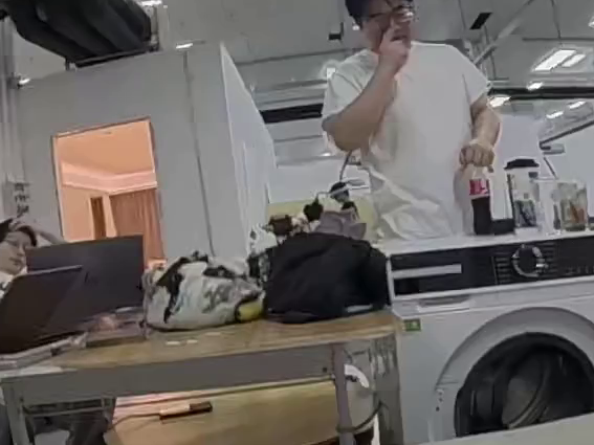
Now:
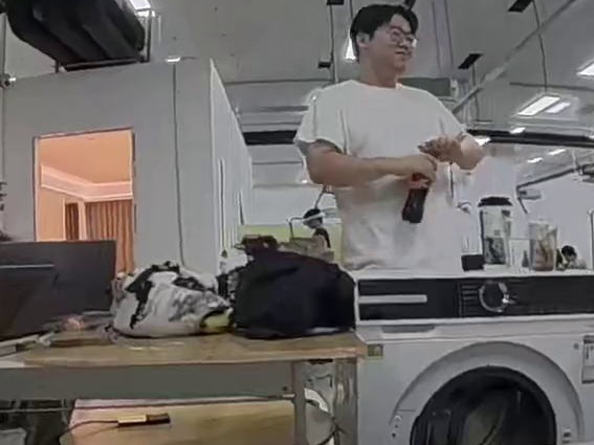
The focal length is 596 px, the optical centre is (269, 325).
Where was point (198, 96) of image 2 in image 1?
[212, 80]
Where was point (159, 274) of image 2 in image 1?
[188, 266]
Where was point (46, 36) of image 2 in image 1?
[53, 34]
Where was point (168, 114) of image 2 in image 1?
[183, 101]
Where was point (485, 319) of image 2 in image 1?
[521, 285]
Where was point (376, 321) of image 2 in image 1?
[411, 296]
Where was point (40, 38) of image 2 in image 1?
[47, 37]
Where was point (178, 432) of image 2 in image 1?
[223, 420]
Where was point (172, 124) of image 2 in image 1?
[188, 110]
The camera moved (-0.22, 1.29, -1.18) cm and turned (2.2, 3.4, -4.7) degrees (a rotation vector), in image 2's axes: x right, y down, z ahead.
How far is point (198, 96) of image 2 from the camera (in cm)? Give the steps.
In image 1: (212, 80)
Lens distortion: too large to triangulate
Depth by eye ≈ 594.2 cm
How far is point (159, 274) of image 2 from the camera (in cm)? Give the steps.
In image 1: (188, 266)
Lens distortion: small
With the camera's turn undone = (188, 266) rotated by (-2.2, -3.4, 4.7) degrees = (156, 281)
Shift in y = 281 − 274 = 7 px, too small to triangulate
Depth by eye ≈ 119.4 cm
